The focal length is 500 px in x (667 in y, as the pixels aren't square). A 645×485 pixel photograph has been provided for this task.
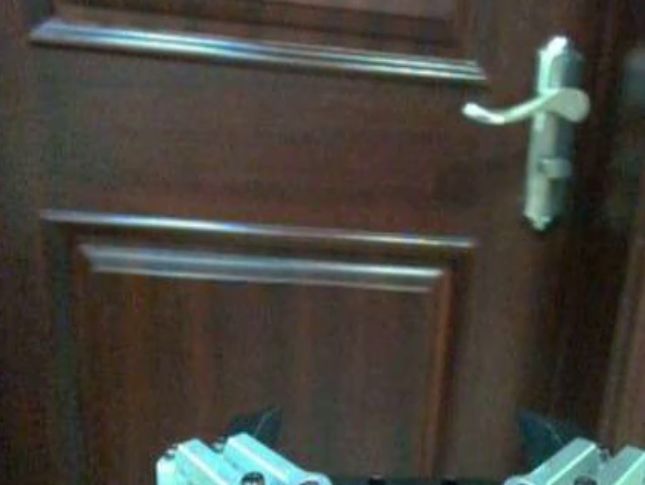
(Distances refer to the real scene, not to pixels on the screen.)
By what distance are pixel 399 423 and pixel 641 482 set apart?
460 millimetres

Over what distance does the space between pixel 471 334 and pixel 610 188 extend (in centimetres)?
18.7

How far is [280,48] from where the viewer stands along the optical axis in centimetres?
49.8

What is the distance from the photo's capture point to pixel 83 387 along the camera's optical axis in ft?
1.905

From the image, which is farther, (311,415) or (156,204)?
(311,415)

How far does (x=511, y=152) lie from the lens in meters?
0.507

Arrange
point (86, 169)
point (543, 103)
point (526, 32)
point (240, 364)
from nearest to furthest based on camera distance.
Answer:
point (543, 103) → point (526, 32) → point (86, 169) → point (240, 364)

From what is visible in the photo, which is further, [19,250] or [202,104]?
[19,250]

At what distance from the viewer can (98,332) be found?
22.29 inches

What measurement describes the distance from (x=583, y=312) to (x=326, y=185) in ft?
0.949

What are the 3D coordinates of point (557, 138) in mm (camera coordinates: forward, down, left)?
(485, -80, -239)

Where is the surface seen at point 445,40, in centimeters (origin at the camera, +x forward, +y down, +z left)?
(49.0, -15.2, -12.4)

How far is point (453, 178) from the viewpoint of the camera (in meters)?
0.515

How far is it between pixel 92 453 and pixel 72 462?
0.025m

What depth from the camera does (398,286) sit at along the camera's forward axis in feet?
1.779

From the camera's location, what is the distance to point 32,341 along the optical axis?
57.0 centimetres

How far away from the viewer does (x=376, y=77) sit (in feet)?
1.636

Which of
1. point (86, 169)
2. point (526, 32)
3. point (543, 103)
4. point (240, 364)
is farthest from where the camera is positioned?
point (240, 364)

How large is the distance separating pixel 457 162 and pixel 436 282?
0.101 metres

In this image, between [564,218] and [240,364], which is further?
[240,364]

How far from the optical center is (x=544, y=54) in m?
0.484

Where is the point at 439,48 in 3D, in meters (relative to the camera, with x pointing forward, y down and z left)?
(0.492, -0.146, -0.118)

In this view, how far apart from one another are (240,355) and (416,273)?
0.208 meters
